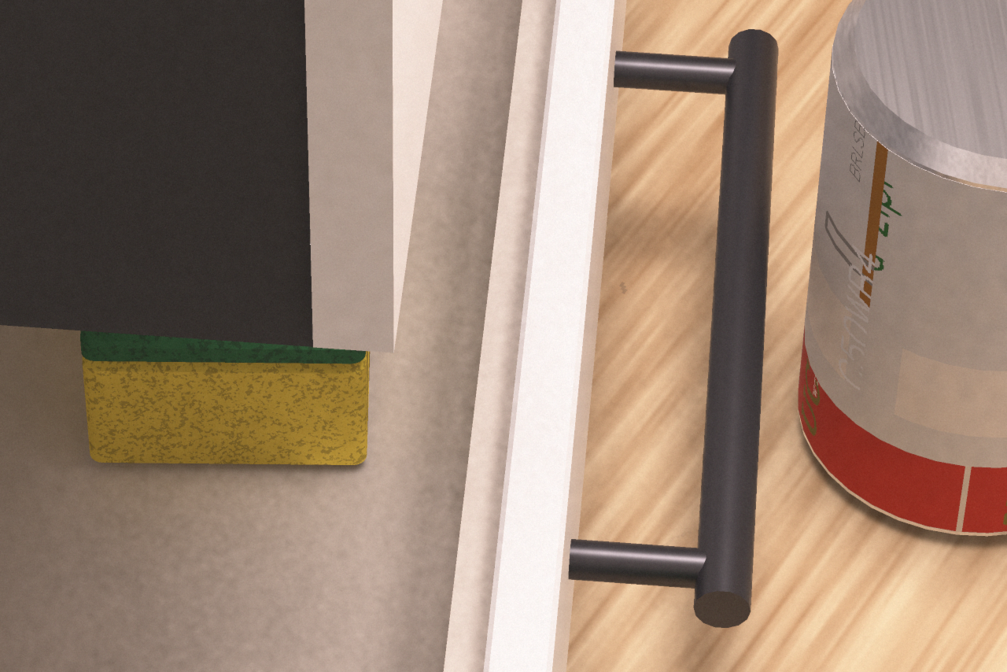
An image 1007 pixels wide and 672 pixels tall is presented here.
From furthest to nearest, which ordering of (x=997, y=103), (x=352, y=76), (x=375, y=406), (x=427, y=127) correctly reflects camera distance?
(x=427, y=127) → (x=375, y=406) → (x=997, y=103) → (x=352, y=76)

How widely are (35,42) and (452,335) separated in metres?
0.328

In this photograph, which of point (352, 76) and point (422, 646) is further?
point (422, 646)

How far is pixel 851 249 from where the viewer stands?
0.820 metres

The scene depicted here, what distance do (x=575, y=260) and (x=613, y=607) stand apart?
0.330 ft

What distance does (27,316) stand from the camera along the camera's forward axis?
0.597m

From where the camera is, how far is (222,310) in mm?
593

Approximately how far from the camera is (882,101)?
79.4 centimetres

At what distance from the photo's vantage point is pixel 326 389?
0.832 m

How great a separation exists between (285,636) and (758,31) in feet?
0.568

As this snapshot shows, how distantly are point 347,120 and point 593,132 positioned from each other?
9.60 inches

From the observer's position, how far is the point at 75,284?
592 millimetres

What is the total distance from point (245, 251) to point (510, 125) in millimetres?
247

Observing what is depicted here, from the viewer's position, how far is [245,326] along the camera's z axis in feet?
1.952

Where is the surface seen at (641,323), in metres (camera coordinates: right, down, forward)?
(0.031, -0.003, 0.904)

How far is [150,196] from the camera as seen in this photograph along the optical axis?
577mm

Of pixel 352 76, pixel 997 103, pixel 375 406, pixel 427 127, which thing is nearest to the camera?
pixel 352 76

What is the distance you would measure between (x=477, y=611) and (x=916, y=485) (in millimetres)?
148

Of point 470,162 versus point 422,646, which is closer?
point 422,646

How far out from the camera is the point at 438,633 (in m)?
0.820

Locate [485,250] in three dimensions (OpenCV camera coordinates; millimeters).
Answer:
(-4, -19, 898)

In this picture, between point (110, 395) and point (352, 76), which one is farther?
point (110, 395)

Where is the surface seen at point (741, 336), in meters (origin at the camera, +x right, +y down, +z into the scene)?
(0.048, 0.000, 0.815)
